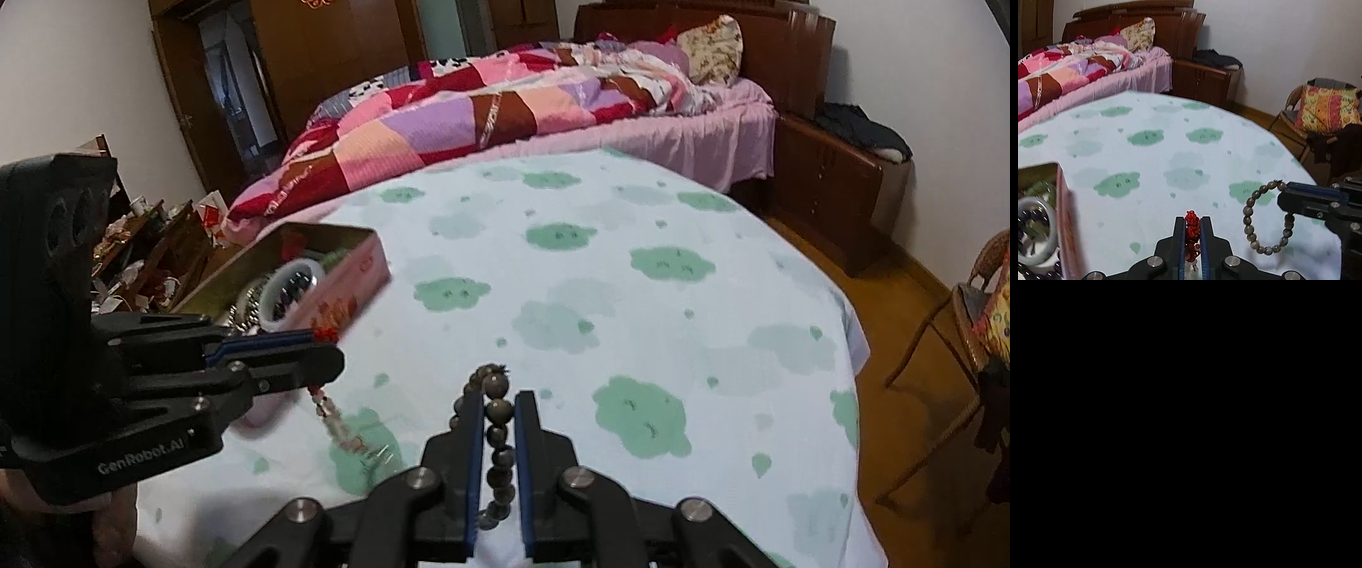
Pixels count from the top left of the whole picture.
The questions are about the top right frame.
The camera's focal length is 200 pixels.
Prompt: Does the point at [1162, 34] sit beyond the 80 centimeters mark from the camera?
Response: yes

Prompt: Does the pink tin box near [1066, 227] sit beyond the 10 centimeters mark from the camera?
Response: yes

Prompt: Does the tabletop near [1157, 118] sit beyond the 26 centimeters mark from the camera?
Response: yes

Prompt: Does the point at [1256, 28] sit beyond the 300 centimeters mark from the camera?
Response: no

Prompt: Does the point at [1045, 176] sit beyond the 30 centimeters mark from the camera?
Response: no

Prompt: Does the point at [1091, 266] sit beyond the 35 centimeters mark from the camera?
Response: no

